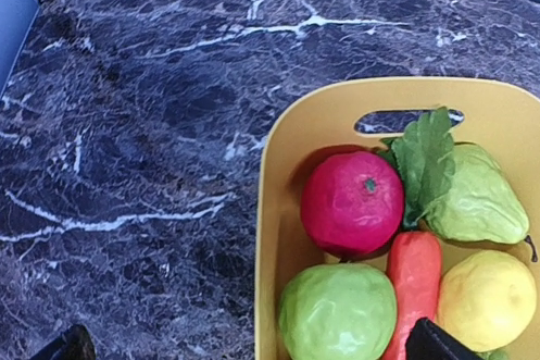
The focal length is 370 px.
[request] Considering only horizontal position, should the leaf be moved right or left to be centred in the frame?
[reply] left
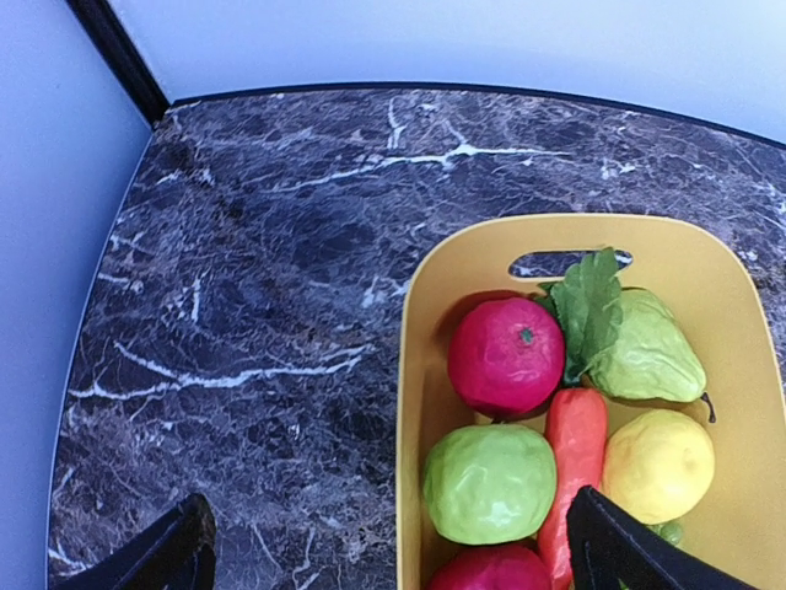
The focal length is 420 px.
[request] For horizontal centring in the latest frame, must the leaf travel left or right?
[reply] left
